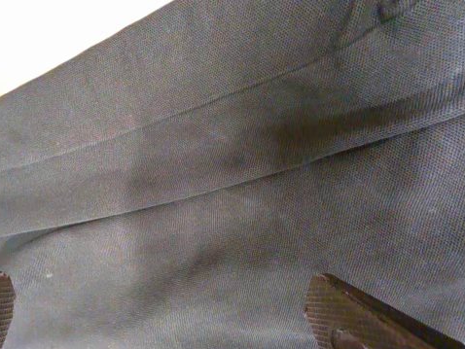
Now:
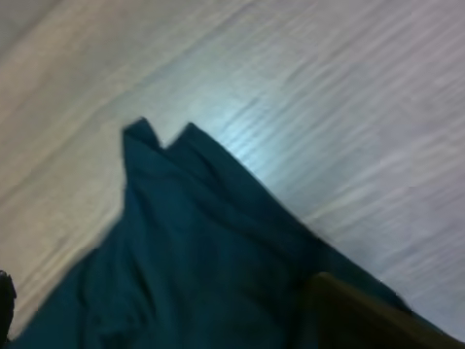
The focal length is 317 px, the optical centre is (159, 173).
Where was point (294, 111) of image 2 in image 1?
out of view
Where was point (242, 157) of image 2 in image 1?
out of view
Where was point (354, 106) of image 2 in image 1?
out of view
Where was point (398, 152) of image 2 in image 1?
out of view
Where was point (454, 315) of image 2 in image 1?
out of view
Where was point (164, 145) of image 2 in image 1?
out of view
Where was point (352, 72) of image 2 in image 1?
out of view
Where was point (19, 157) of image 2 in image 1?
out of view
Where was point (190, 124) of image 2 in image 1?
out of view
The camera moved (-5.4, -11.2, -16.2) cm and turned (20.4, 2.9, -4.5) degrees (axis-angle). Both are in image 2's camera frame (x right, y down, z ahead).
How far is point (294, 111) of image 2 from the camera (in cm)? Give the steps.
Match in image 1: out of view, so can't triangulate
Depth ≈ 30.7 cm
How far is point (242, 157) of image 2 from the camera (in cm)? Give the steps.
Match in image 1: out of view, so can't triangulate
Depth ≈ 31.9 cm
